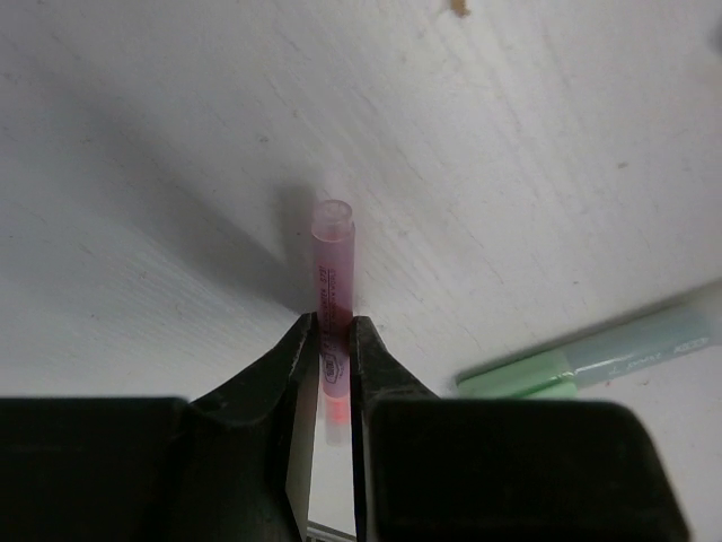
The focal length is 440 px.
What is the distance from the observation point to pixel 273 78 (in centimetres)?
10.5

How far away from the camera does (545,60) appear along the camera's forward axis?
109 mm

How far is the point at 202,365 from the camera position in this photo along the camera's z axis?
16.7 centimetres

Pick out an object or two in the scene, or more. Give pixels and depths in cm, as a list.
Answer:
- pink highlighter (333, 265): 13.3 cm

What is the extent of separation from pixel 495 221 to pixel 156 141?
100 millimetres

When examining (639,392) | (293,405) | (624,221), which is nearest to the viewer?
(293,405)

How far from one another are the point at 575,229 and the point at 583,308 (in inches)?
1.64

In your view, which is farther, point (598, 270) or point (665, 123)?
point (598, 270)

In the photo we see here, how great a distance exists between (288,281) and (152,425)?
0.364 ft

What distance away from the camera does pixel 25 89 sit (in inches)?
3.94

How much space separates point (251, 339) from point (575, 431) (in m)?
0.14

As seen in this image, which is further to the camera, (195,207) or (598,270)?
(598,270)

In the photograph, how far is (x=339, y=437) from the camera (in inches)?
8.21

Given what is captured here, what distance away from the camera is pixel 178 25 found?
0.10 metres

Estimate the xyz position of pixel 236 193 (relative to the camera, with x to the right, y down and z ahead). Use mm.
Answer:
(-32, -23, 123)

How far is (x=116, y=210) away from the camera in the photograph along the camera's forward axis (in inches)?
4.81

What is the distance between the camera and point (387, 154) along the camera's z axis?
0.396 feet

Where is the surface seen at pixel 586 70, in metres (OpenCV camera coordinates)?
(0.060, -0.052, 0.112)
